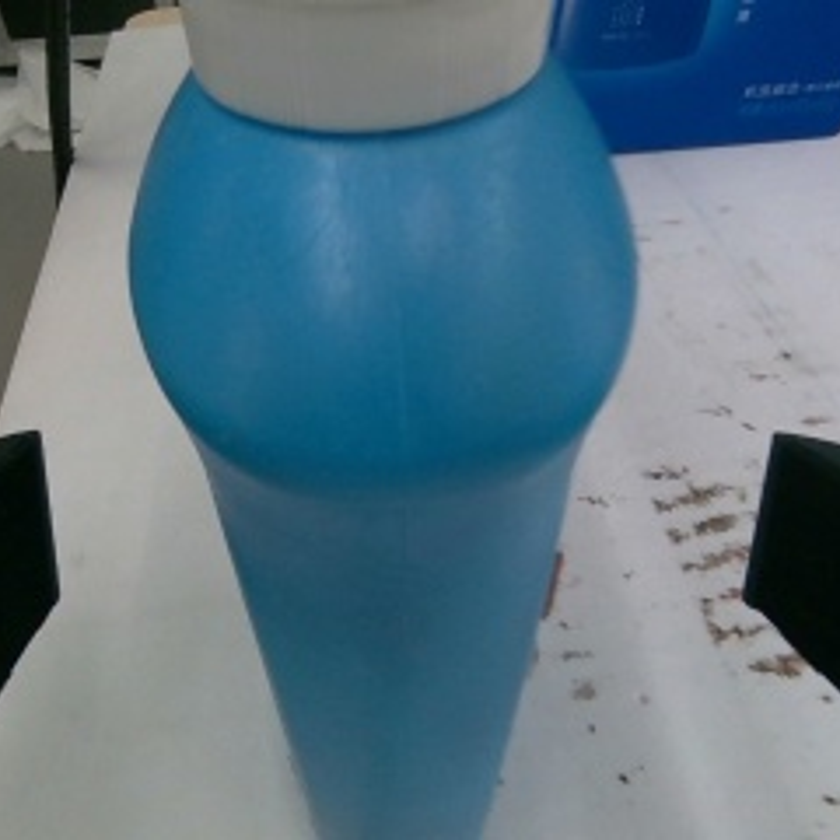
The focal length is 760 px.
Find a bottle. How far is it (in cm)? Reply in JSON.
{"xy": [383, 243], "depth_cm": 6.1}
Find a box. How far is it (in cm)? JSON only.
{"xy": [701, 71], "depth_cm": 34.4}
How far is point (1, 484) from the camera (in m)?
0.081
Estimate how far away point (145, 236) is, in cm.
7.2
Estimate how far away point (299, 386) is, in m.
0.064
